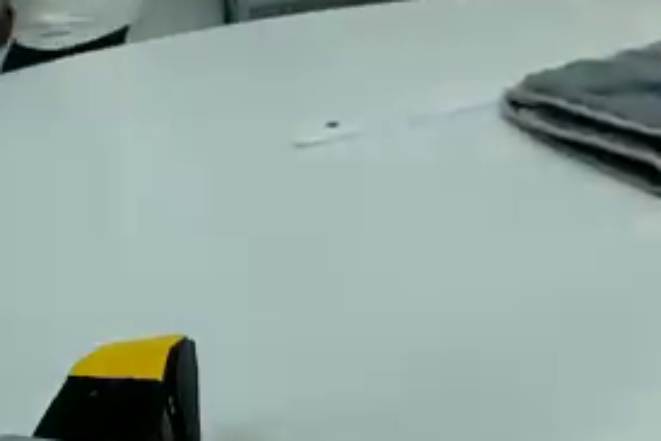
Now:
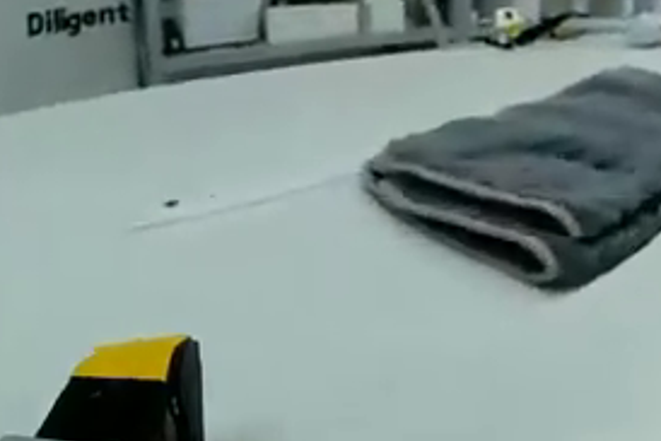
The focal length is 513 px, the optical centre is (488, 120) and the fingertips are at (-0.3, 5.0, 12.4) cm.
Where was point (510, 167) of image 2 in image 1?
[636, 103]
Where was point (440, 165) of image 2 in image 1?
[577, 98]
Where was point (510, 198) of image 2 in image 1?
[640, 128]
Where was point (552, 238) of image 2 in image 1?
out of view
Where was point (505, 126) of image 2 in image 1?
[621, 68]
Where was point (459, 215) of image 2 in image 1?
[598, 139]
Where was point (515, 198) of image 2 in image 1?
[644, 128]
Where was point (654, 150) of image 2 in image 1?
out of view
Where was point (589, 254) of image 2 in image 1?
out of view
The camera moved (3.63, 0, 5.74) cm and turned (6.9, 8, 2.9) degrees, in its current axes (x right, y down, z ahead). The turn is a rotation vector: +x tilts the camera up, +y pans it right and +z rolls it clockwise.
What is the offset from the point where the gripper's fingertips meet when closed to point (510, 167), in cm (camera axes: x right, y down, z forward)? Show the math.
Match in image 1: (636, 103)
Lens distortion: too large to triangulate
Depth by eye: about 26.2 cm
Right of the camera = (x - centre x) * depth / focal length = (510 - 488) * 26.2 / 513 = 1.1 cm
Down from the camera = (y - centre y) * depth / focal length = (167 - 120) * 26.2 / 513 = 2.4 cm
From the fingertips = (right, down, depth) - fingertips = (1.1, 2.4, 26.2) - (-0.3, 5.0, 12.4) = (1.4, -2.6, 13.8) cm
Would the fingertips close on that exact spot? no
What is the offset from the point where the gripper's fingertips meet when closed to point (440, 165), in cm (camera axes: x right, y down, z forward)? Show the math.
Match in image 1: (577, 98)
Lens distortion: small
With the camera's turn undone = (577, 98) rotated by (-6.9, -8, -2.9) degrees = (505, 157)
Parallax in x = 505 - 440 = 65 px
Pixels from centre = 505 - 488 = 17 px
Depth = (focal length * move right - pixels from centre * move ahead) / parallax = (513 * 3.63 - 17 * 5.74) / 65 = (1862.19 - 97.58) / 65 = 1764.61 / 65 = 27.1 cm
Right of the camera = (x - centre x) * depth / focal length = (440 - 488) * 27.1 / 513 = -2.5 cm
Down from the camera = (y - centre y) * depth / focal length = (165 - 120) * 27.1 / 513 = 2.4 cm
From the fingertips = (right, down, depth) - fingertips = (-2.5, 2.4, 27.1) - (-0.3, 5.0, 12.4) = (-2.2, -2.6, 14.7) cm
Would the fingertips close on that exact spot? no
